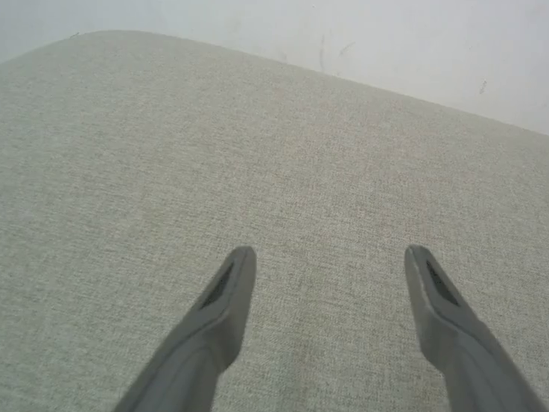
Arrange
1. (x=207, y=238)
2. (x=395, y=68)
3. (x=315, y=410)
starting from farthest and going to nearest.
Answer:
(x=395, y=68)
(x=207, y=238)
(x=315, y=410)

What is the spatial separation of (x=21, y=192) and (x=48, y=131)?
0.203ft

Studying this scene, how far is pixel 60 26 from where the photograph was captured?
68.5 cm

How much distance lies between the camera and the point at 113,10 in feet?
2.09

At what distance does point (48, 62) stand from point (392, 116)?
32.0 centimetres

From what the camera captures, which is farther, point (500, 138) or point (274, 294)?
point (500, 138)

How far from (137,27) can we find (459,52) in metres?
0.52

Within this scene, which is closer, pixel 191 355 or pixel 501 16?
pixel 191 355

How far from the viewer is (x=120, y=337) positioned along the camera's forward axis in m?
0.17

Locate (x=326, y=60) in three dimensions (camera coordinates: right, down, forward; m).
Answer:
(0.083, -0.235, 0.585)

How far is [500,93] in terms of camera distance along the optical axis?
52.7 centimetres

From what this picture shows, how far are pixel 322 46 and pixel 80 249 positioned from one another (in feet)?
1.62

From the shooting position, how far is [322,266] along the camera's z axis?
0.20m

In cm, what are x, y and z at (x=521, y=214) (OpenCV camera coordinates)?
(17.4, 0.7, 23.4)

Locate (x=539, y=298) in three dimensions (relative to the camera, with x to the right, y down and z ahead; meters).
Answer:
(0.149, 0.053, 0.184)

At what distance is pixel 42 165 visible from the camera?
0.24 metres

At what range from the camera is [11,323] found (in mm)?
174

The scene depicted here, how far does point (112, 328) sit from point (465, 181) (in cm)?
24.2

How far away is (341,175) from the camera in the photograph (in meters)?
0.25

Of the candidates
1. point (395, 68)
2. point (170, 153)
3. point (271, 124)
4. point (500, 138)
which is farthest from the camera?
point (395, 68)

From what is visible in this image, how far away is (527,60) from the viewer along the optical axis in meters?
0.49

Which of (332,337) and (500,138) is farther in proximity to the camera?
(500,138)

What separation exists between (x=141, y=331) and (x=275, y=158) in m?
0.14
